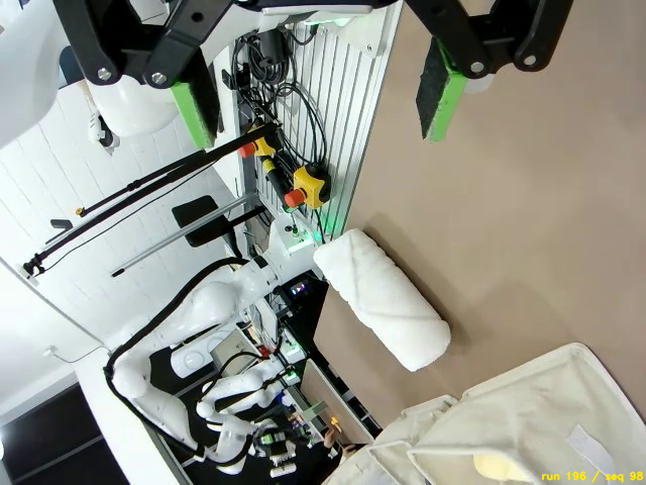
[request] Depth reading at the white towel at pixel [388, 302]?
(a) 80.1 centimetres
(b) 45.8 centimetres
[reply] (b)
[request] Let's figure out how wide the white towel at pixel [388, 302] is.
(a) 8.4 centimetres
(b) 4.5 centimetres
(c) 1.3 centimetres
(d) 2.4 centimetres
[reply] (a)
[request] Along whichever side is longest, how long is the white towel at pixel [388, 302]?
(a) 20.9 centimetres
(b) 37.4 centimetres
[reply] (a)
